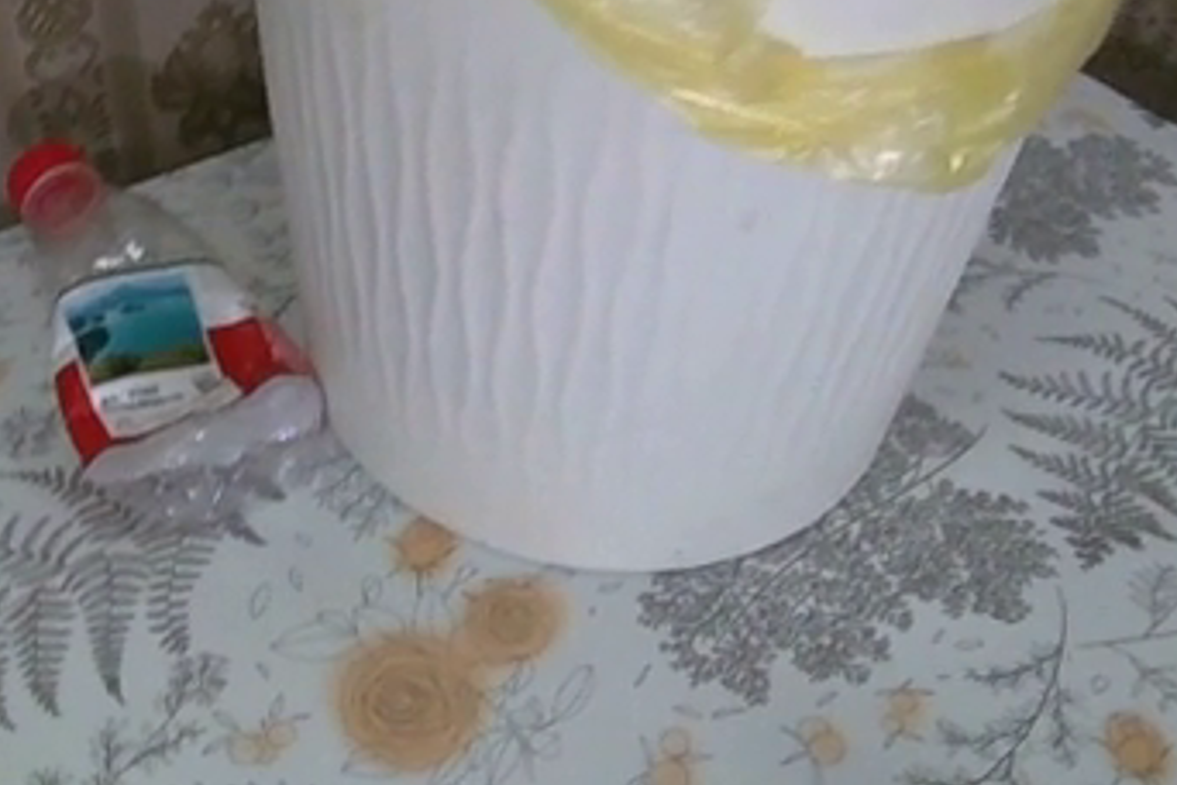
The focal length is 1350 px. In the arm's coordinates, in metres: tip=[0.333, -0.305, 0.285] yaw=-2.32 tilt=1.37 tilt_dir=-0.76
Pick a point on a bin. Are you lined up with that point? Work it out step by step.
Bin: at (603, 284)
Going straight down, the gripper lands: below the image
Offset right in the image ≈ 0.034 m
Offset up in the image ≈ 0.212 m
Image right, in the arm's axes = (cos(yaw), sin(yaw)) = (cos(-2.32), sin(-2.32)) = (-0.681, -0.732)
Image up, in the arm's axes = (-sin(yaw), cos(yaw)) = (0.732, -0.681)
Move = offset right × image right + offset up × image up = 0.034 × (-0.681, -0.732) + 0.212 × (0.732, -0.681) = (0.132, -0.169) m
Goal = tip + move = (0.333, -0.305) + (0.132, -0.169) = (0.465, -0.474) m
Distance to move = √(0.132² + (-0.169)²) = 0.214 m
Lined up (within 0.02 m)? 0.214 ≥ 0.02, so no
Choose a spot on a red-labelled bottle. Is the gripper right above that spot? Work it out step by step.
Red-labelled bottle: at (160, 373)
Going straight down, the gripper lands: below the image
Offset right in the image ≈ -0.098 m
Offset up in the image ≈ 0.272 m
Image right, in the arm's axes = (cos(yaw), sin(yaw)) = (cos(-2.32), sin(-2.32)) = (-0.681, -0.732)
Image up, in the arm's axes = (-sin(yaw), cos(yaw)) = (0.732, -0.681)
Move = offset right × image right + offset up × image up = -0.098 × (-0.681, -0.732) + 0.272 × (0.732, -0.681) = (0.266, -0.113) m
Goal = tip + move = (0.333, -0.305) + (0.266, -0.113) = (0.599, -0.418) m
Distance to move = √(0.266² + (-0.113)²) = 0.289 m
Lined up (within 0.02 m)? 0.289 ≥ 0.02, so no
